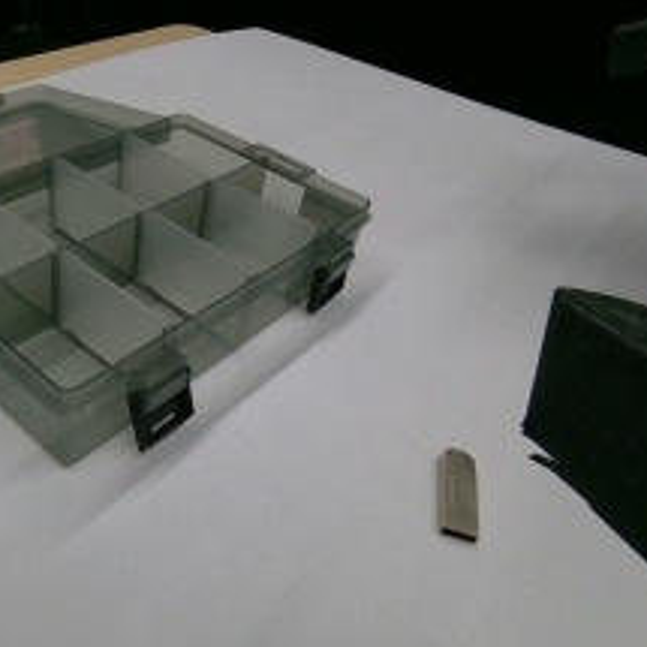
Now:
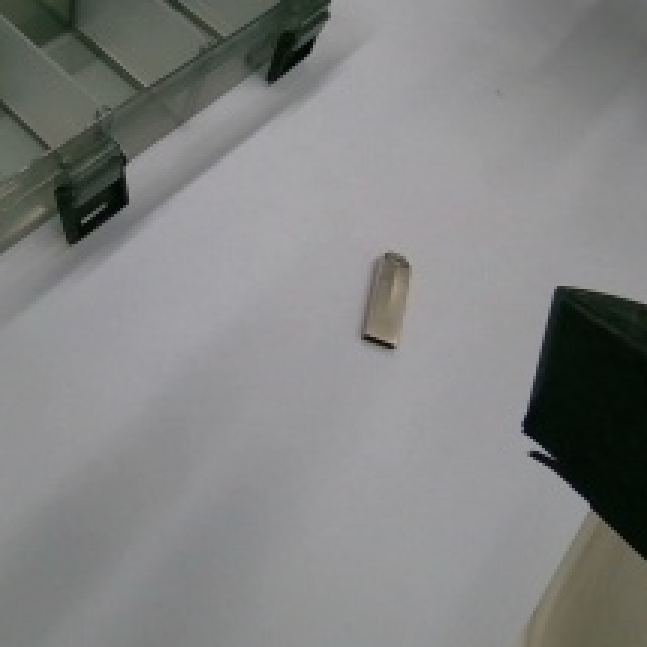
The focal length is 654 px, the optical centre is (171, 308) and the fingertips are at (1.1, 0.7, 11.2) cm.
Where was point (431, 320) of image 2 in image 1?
[508, 513]
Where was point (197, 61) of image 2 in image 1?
[246, 287]
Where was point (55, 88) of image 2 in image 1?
[127, 313]
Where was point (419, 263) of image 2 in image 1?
[482, 458]
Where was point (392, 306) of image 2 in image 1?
[463, 499]
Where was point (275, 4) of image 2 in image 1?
[307, 244]
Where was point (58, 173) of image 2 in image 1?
[131, 380]
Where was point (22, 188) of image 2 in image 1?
[101, 389]
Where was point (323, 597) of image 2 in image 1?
out of view
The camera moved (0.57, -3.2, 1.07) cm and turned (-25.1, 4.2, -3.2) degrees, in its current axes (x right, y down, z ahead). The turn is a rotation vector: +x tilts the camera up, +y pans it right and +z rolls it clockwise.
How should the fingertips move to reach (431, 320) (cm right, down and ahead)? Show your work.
Match in image 1: (508, 513)
Lens distortion: small
With the camera's turn undone = (508, 513) rotated by (25.1, -4.2, 3.2) degrees = (433, 234)
Shift in y = 234 - 320 = -86 px
Pixels from centre = 234 - 308 = -74 px
Depth = (focal length * move down - pixels from centre * move ahead) / shift = (654 * (-3.2) - (-74) * 1.07) / (-86) = (-2092.8 - (-79.18)) / (-86) = -2013.62 / (-86) = 23.4 cm
Right of the camera = (x - centre x) * depth / focal length = (431 - 171) * 23.4 / 654 = 9.3 cm
Down from the camera = (y - centre y) * depth / focal length = (320 - 308) * 23.4 / 654 = 0.4 cm
Offset = (right, down, depth) - fingertips = (9.3, 0.4, 23.4) - (1.1, 0.7, 11.2) = (8.2, -0.3, 12.2) cm
Would the fingertips close on that exact spot? no
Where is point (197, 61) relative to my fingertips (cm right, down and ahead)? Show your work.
Match in image 1: (246, 287)
Lens distortion: small
With the camera's turn undone = (246, 287) rotated by (25.1, -4.2, 3.2) degrees = (213, -20)
Shift in y = -20 - 61 = -81 px
Pixels from centre = -20 - 308 = -328 px
Depth = (focal length * move down - pixels from centre * move ahead) / shift = (654 * (-3.2) - (-328) * 1.07) / (-81) = (-2092.8 - (-350.96)) / (-81) = -1741.84 / (-81) = 21.5 cm
Right of the camera = (x - centre x) * depth / focal length = (197 - 171) * 21.5 / 654 = 0.9 cm
Down from the camera = (y - centre y) * depth / focal length = (61 - 308) * 21.5 / 654 = -8.1 cm
Offset = (right, down, depth) - fingertips = (0.9, -8.1, 21.5) - (1.1, 0.7, 11.2) = (-0.2, -8.8, 10.3) cm
Would the fingertips close on that exact spot? no
